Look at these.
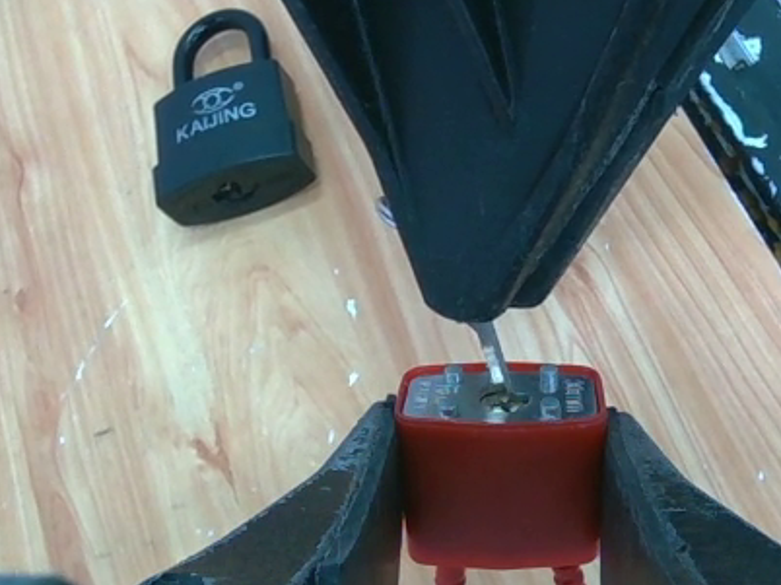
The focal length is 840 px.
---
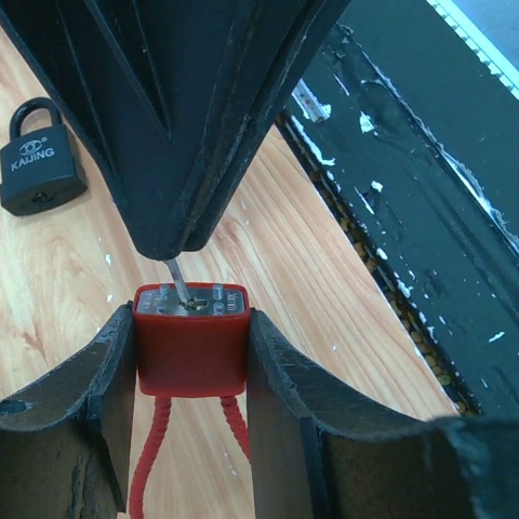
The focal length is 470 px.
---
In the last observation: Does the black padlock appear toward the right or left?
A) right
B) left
B) left
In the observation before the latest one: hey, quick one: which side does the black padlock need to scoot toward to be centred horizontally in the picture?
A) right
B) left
A) right
